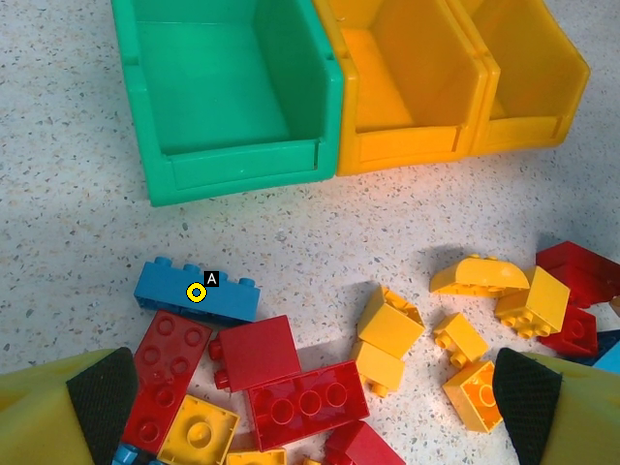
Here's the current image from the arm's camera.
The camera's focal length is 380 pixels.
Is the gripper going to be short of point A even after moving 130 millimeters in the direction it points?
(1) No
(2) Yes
(1) No
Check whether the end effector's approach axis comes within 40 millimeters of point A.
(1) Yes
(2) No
(2) No
